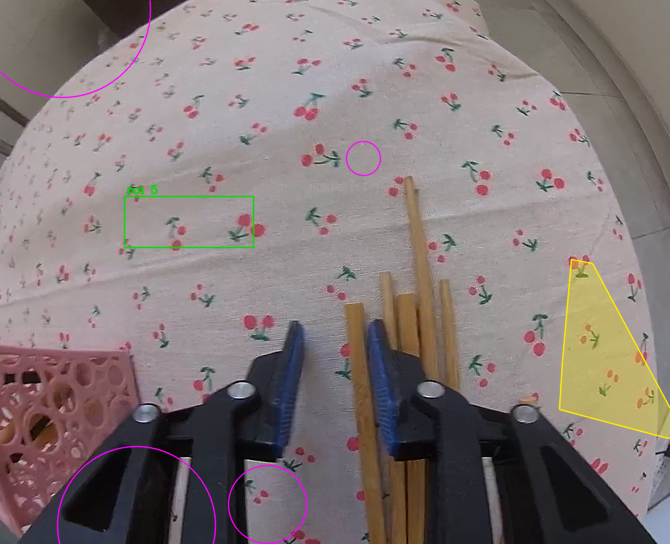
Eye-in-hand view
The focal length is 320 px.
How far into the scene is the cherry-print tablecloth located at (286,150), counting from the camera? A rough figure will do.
That's 14 cm.

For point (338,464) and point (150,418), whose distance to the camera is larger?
That would be point (338,464).

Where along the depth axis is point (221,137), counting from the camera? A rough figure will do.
Somewhere near 15 cm.

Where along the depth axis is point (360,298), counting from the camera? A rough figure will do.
13 cm or so.

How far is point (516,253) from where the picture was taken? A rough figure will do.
Roughly 12 cm from the viewpoint.

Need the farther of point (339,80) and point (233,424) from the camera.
Point (339,80) is deeper.

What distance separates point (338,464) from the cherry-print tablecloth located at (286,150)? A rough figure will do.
I get 14 cm.

